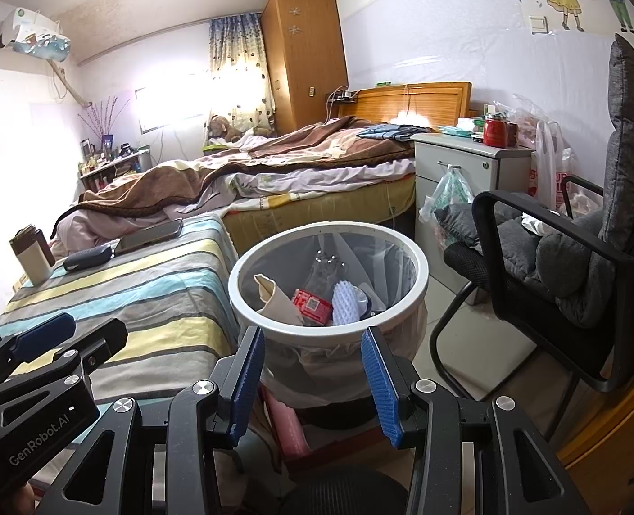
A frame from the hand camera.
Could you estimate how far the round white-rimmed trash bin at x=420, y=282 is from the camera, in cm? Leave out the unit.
27.5
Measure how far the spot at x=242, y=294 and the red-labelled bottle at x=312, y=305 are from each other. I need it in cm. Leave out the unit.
10.1
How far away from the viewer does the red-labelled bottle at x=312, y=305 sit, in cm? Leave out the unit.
37.0
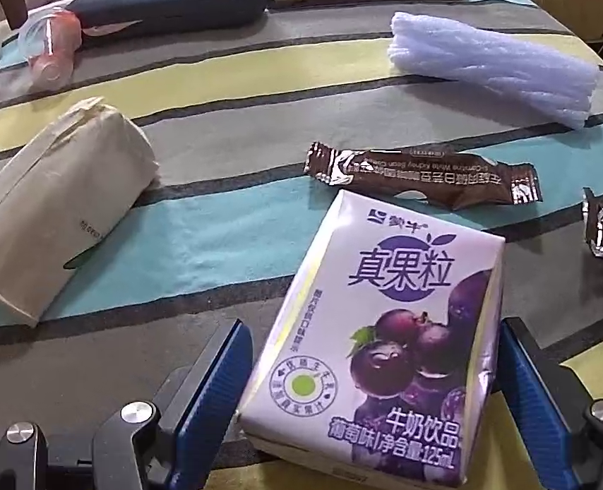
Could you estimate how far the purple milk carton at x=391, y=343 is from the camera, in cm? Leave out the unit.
9.4
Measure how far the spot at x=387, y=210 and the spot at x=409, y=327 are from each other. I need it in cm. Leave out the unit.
3.4
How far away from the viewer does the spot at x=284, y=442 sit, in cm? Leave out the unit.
8.5
